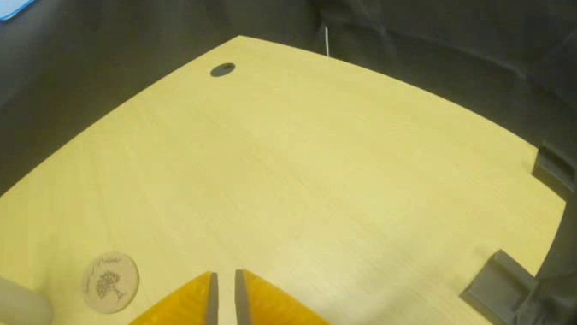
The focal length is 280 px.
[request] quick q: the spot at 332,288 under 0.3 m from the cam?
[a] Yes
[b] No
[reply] a
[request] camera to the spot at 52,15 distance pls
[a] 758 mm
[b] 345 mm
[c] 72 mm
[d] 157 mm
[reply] b
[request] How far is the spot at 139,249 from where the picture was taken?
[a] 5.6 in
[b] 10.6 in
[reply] b
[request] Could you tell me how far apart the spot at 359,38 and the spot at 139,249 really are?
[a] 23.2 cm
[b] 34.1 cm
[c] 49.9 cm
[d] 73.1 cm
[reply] d
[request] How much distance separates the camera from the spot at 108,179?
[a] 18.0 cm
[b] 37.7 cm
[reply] b
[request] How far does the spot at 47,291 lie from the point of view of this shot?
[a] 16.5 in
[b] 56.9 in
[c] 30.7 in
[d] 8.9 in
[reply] d
